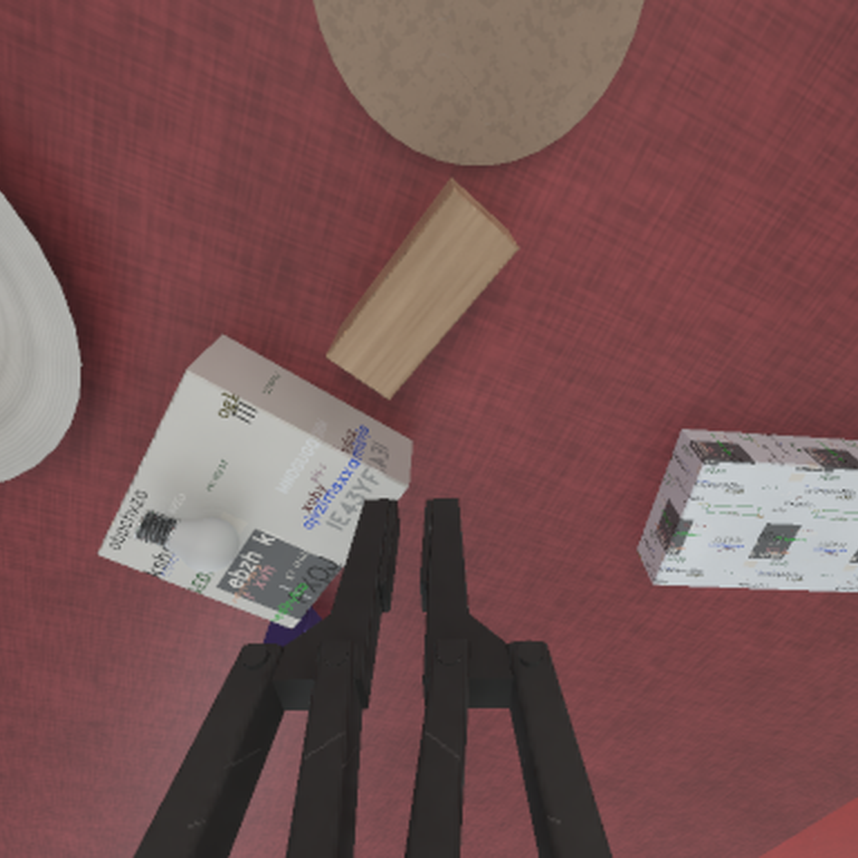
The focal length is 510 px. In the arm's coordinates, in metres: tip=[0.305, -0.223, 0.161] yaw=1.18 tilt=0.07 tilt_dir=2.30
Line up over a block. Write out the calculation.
Block: pixel (423, 291)
Where the gripper would land: (421, 374)
Gap right in the image ≈ 0.004 m
Gap up in the image ≈ 0.044 m
Image right, in the arm's axes = (cos(yaw), sin(yaw)) = (cos(1.18), sin(1.18)) = (0.381, 0.925)
Image up, in the arm's axes = (-sin(yaw), cos(yaw)) = (-0.925, 0.381)
Move = gap right * image right + gap up * image up = 0.004 * (0.381, 0.925) + 0.044 * (-0.925, 0.381) = (-0.039, 0.020) m
Target = tip + move = (0.305, -0.223) + (-0.039, 0.020) = (0.266, -0.203) m
Length of the move = sqrt((-0.039)^2 + 0.020^2) = 0.044 m
Lined up before the move (within 0.02 m)? 0.044 >= 0.02, so no
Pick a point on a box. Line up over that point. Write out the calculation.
Box: pixel (260, 481)
Where the gripper would land: (421, 374)
Gap right in the image ≈ -0.062 m
Gap up in the image ≈ -0.028 m
Image right, in the arm's axes = (cos(yaw), sin(yaw)) = (cos(1.18), sin(1.18)) = (0.381, 0.925)
Image up, in the arm's axes = (-sin(yaw), cos(yaw)) = (-0.925, 0.381)
Move = gap right * image right + gap up * image up = -0.062 * (0.381, 0.925) + (-0.028) * (-0.925, 0.381) = (0.002, -0.068) m
Target = tip + move = (0.305, -0.223) + (0.002, -0.068) = (0.307, -0.291) m
Length of the move = sqrt(0.002^2 + (-0.068)^2) = 0.068 m
Lined up before the move (within 0.02 m)? 0.068 >= 0.02, so no
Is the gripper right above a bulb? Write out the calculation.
Bulb: pixel (191, 539)
Where the gripper would land: (421, 374)
Gap right in the image ≈ -0.086 m
Gap up in the image ≈ -0.041 m
Image right, in the arm's axes = (cos(yaw), sin(yaw)) = (cos(1.18), sin(1.18)) = (0.381, 0.925)
Image up, in the arm's axes = (-sin(yaw), cos(yaw)) = (-0.925, 0.381)
Move = gap right * image right + gap up * image up = -0.086 * (0.381, 0.925) + (-0.041) * (-0.925, 0.381) = (0.005, -0.095) m
Target = tip + move = (0.305, -0.223) + (0.005, -0.095) = (0.310, -0.318) m
Length of the move = sqrt(0.005^2 + (-0.095)^2) = 0.095 m
Lined up (within 0.02 m)? 0.095 >= 0.02, so no
